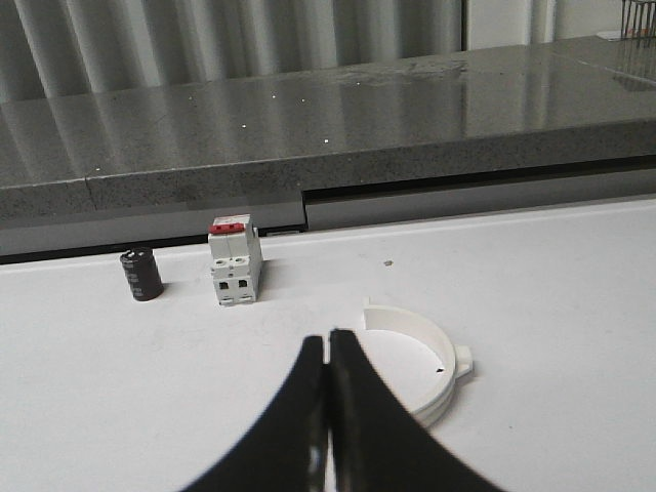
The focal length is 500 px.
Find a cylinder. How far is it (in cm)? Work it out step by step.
Position in the image: (139, 267)
Endpoints: (133, 248), (150, 299)
Span in the image = √((150 − 133)² + (299 − 248)²) = 54 px
True span ≈ 5.2 cm
Depth = focal length × true span ÷ span in the image = 500 × 5.2 ÷ 54 = 48.1 cm
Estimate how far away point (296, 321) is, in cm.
44.5
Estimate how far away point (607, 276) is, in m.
0.455
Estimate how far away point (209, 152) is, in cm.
60.0
